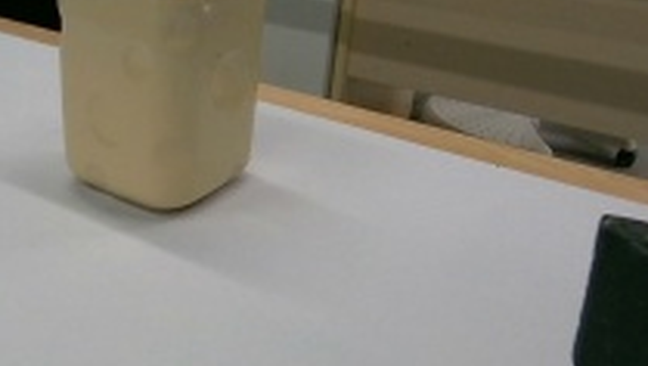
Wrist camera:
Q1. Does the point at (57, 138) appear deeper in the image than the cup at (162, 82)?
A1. Yes

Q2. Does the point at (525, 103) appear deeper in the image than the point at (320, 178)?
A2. Yes

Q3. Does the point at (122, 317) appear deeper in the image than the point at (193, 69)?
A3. No

